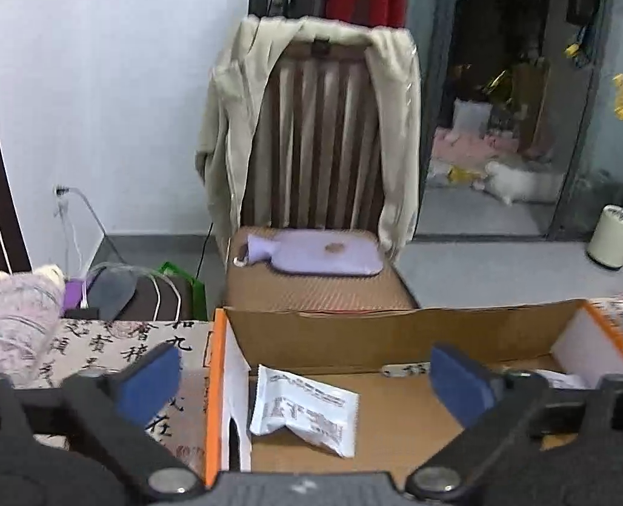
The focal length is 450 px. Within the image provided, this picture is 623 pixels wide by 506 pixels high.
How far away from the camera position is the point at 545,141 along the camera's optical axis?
3.01m

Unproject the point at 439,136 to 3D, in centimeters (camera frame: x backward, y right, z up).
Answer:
(-322.1, 95.4, 86.3)

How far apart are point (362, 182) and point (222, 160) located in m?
0.35

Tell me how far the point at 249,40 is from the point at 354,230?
0.54 meters

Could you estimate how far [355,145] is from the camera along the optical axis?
1094mm

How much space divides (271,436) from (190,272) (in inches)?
50.63

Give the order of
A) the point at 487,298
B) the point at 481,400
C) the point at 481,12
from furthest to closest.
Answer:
the point at 481,12 → the point at 487,298 → the point at 481,400

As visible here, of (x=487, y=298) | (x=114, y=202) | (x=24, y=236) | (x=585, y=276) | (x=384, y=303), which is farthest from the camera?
(x=585, y=276)

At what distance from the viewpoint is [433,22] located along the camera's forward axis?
1721mm

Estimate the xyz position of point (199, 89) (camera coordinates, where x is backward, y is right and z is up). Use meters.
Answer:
(-1.463, -0.388, 0.561)

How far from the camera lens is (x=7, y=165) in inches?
34.74

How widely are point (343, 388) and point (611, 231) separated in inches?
85.36

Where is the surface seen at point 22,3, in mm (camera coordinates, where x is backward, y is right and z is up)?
(-801, -695, 591)

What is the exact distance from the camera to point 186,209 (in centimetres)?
166.1

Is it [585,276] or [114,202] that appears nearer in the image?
[114,202]

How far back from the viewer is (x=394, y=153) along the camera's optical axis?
108.1cm

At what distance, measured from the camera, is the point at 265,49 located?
0.95m

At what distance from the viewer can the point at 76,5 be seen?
1.12 m

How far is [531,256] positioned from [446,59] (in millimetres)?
1034

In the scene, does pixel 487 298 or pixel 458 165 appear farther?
pixel 458 165

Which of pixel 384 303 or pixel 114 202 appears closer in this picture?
pixel 384 303

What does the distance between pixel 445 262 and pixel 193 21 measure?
1.42 metres

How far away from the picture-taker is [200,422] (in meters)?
0.31
